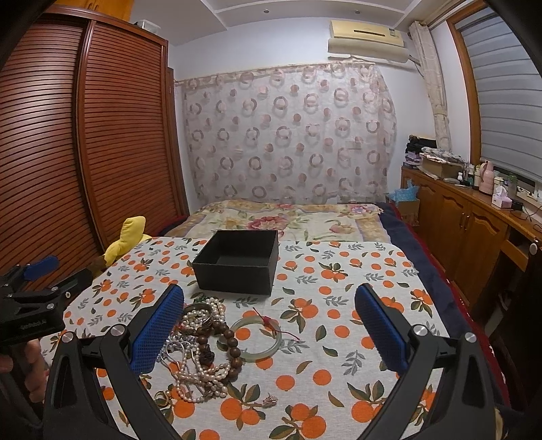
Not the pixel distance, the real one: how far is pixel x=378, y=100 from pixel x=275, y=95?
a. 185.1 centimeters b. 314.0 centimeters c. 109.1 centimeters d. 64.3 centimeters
c
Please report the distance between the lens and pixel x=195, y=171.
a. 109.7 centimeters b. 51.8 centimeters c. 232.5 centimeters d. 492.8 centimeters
c
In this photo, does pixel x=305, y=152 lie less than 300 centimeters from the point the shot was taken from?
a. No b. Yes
b
